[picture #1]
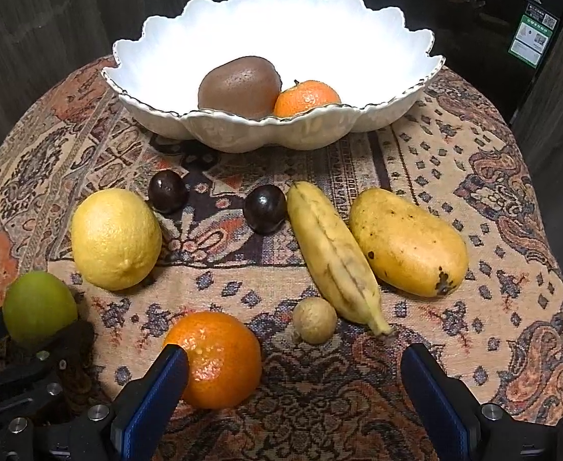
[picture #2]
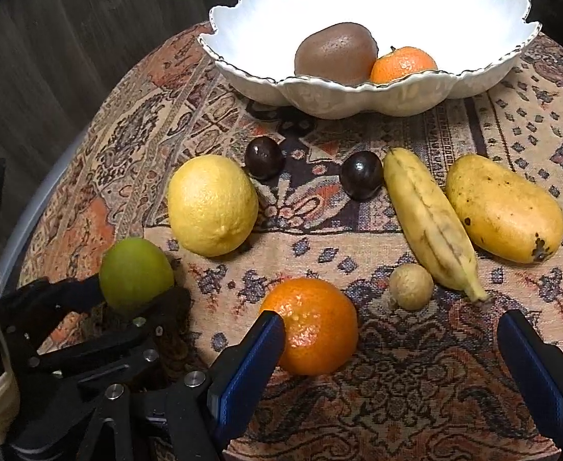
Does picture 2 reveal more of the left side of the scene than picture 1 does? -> Yes
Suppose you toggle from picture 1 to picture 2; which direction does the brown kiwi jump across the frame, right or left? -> Right
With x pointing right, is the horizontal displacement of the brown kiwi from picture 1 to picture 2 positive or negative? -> Positive
